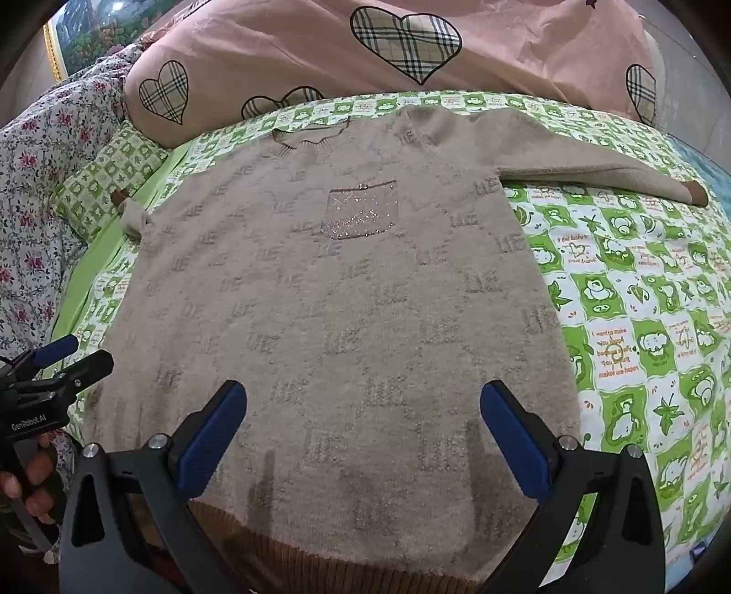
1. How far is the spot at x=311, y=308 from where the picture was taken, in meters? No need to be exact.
0.21 meters
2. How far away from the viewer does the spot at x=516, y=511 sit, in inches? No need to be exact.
3 inches
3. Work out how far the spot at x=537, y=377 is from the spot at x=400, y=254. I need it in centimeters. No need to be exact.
14 centimeters
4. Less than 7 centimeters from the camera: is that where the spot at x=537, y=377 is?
No
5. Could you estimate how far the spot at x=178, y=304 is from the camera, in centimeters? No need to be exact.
25 centimeters
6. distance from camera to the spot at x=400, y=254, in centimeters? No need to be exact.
22 centimeters
